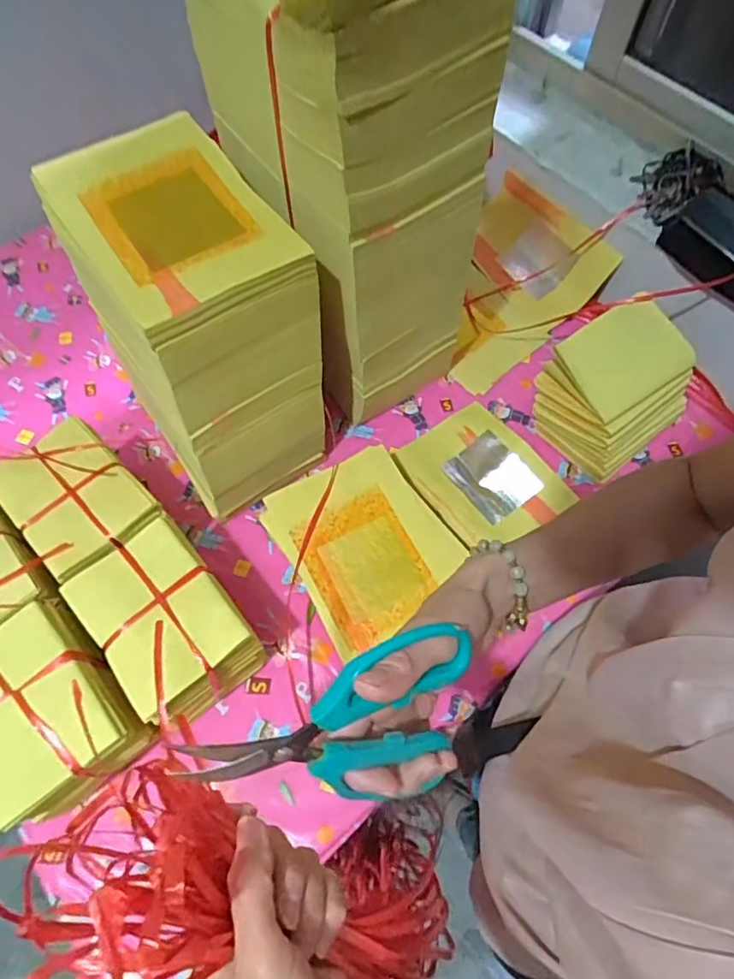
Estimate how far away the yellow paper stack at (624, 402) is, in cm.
73.9
